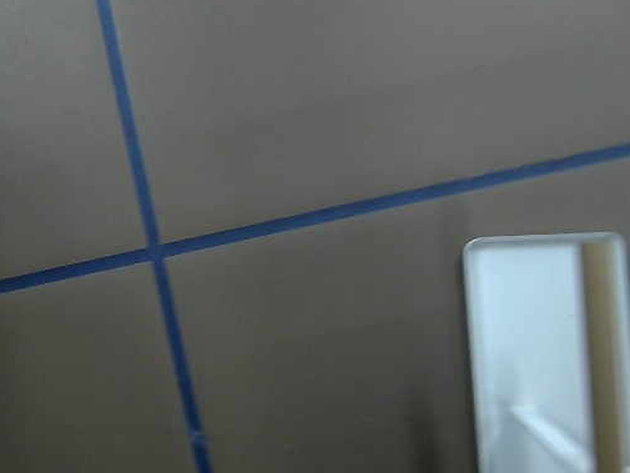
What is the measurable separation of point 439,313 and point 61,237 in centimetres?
28.0

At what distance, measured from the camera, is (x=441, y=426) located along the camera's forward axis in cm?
41.0

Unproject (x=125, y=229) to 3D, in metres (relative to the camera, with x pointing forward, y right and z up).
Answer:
(0.426, -0.139, 0.006)

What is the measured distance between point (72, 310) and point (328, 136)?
0.23m

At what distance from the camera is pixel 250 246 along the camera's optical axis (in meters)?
0.42

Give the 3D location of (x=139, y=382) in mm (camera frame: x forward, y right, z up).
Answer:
(423, -127, -105)

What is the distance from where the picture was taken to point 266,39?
423 mm

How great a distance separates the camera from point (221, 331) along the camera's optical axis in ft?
1.38

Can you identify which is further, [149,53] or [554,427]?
[149,53]

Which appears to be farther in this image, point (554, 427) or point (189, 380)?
point (189, 380)

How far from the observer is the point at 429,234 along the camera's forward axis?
41.3 cm

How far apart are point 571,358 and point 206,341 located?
10.10 inches

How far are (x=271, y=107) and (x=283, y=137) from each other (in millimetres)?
24

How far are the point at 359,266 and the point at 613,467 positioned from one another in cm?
19.6

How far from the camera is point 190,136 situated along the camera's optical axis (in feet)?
1.39

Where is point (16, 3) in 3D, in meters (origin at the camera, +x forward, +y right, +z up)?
(0.434, -0.226, 0.177)

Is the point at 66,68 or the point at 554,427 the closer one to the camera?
the point at 554,427

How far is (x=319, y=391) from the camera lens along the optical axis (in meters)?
0.41

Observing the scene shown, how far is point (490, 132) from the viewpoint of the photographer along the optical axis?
16.24 inches

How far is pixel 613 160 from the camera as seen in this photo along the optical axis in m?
0.41

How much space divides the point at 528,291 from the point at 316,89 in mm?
208
